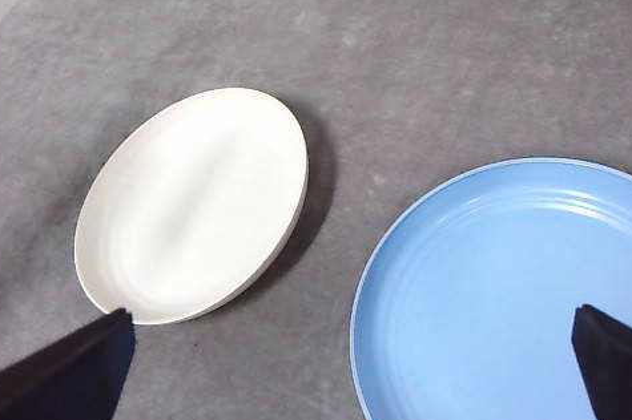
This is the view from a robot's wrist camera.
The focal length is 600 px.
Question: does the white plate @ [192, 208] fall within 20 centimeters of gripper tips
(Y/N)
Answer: N

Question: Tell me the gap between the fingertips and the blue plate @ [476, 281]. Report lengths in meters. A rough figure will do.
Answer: approx. 0.24 meters

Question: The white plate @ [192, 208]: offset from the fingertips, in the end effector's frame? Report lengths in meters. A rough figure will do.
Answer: left: 0.12 meters / down: 0.11 meters / forward: 0.32 meters

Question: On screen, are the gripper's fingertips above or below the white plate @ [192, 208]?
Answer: below

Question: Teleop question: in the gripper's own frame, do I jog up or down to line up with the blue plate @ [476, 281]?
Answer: down

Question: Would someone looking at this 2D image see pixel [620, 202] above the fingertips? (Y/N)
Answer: Y

